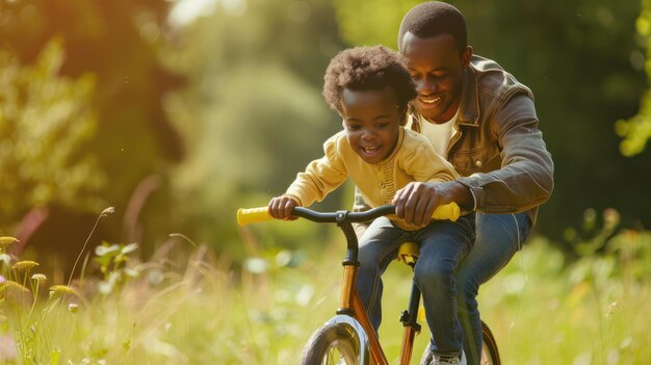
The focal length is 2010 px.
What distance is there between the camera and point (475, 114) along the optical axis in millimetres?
8461

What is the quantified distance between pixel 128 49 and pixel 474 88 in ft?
114

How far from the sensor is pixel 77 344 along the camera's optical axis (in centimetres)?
1012

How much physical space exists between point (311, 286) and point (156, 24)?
3315 centimetres

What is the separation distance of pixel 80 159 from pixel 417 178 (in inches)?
963

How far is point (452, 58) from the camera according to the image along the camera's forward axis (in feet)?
27.1

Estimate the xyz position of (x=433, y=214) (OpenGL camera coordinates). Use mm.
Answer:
(354, -106, -6602)

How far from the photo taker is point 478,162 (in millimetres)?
8750

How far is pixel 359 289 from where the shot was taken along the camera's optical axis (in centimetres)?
771

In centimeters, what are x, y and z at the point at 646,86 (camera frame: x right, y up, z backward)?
(530, 158, -3316)

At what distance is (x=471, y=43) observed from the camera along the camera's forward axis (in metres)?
31.9

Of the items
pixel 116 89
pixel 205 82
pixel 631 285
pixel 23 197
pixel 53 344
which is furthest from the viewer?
pixel 205 82

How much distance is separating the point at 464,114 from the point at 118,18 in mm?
34904

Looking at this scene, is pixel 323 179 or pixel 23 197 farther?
pixel 23 197

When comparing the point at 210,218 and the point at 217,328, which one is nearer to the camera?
the point at 217,328

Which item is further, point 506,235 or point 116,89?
point 116,89

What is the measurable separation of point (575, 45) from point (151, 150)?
11605mm

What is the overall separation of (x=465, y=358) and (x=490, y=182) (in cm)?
99

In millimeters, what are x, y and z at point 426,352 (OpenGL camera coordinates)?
(411, -686, -8133)

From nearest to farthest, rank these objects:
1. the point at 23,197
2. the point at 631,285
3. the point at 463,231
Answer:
the point at 463,231
the point at 631,285
the point at 23,197

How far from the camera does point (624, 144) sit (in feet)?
70.8

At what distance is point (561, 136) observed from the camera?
33687 mm

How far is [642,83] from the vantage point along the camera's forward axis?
109ft
